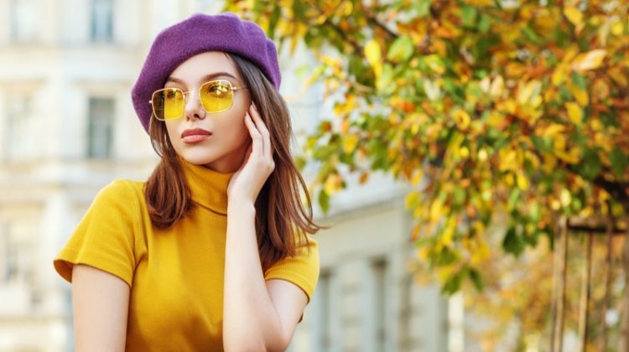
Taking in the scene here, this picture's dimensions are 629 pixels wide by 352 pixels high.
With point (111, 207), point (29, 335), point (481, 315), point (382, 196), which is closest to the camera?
point (111, 207)

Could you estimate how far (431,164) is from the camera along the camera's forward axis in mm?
10625

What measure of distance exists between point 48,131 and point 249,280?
4080 centimetres

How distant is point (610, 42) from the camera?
9016 millimetres

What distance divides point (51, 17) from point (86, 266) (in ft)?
136

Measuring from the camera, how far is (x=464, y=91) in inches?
341

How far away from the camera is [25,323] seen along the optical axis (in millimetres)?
42938

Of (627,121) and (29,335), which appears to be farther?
(29,335)

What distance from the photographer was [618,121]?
912cm

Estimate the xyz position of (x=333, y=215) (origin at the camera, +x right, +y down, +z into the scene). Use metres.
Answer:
(0.30, 0.64, 26.61)

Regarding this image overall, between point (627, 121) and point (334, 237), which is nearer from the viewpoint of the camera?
point (627, 121)

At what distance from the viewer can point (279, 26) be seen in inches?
370

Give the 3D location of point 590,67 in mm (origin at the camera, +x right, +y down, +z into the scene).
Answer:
(1334, -524, 7969)

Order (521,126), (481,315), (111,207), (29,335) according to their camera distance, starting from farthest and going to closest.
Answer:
(29,335) > (481,315) > (521,126) > (111,207)

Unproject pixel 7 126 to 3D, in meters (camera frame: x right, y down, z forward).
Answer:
(-8.10, -1.31, 43.50)

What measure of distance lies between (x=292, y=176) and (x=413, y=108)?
16.2ft

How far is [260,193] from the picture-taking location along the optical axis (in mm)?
3867

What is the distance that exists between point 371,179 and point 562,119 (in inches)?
623

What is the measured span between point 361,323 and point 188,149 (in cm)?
2136

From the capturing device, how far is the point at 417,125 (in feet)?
28.6

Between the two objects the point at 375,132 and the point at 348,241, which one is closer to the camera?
the point at 375,132

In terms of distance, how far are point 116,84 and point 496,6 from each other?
35.4 meters

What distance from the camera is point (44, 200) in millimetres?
43344
